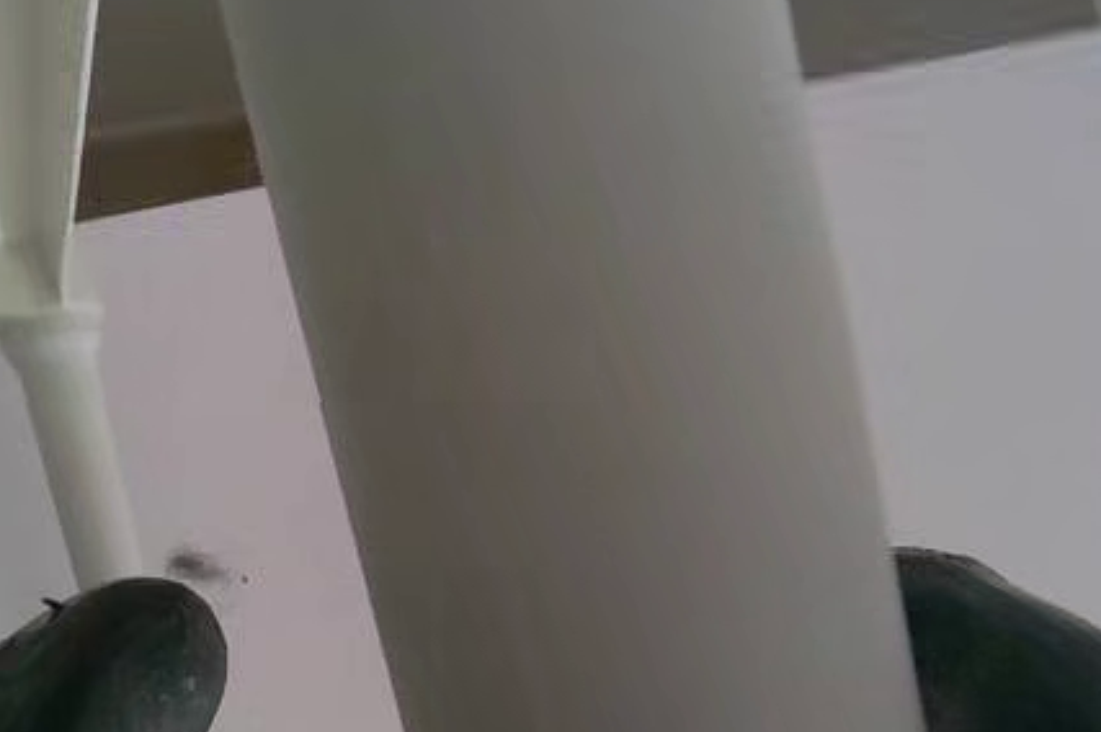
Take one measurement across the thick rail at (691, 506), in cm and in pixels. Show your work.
True size ≈ 3.5 cm
Endpoints: (365, 570), (874, 471)
Size in pixels = sqrt((874 - 365)^2 + (570 - 471)^2) = 519 px
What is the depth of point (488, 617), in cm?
6.5
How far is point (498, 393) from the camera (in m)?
0.062
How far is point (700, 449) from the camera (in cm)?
6.2
